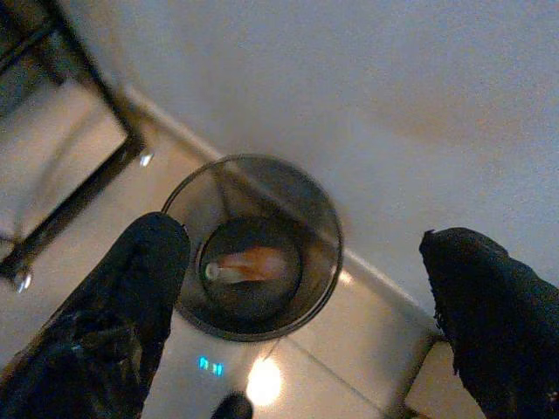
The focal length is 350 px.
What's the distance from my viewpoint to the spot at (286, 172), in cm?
48.6

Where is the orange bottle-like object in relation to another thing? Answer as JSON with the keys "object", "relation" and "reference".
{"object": "orange bottle-like object", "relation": "in", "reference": "dark container"}

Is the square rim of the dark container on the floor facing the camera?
The container's rim faces the camera, but it is round, not square.

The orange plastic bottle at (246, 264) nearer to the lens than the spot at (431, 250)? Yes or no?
No.

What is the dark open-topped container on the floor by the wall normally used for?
It is normally used for holding rubbish.

